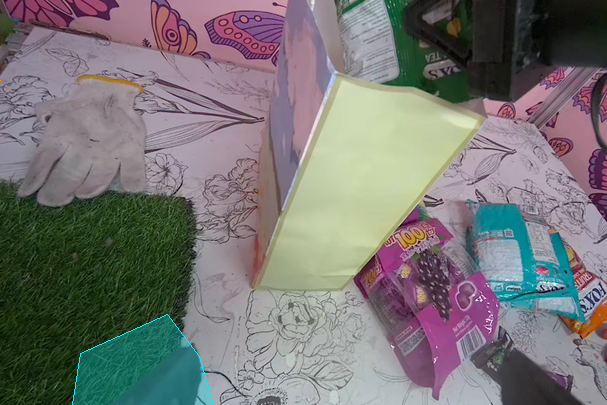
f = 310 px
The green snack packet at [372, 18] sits 222 mm from the gripper's fingertips.
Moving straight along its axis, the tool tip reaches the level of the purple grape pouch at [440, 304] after 196 mm.
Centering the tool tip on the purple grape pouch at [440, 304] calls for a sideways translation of 108 mm to the right.
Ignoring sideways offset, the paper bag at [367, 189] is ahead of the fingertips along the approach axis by 151 mm.
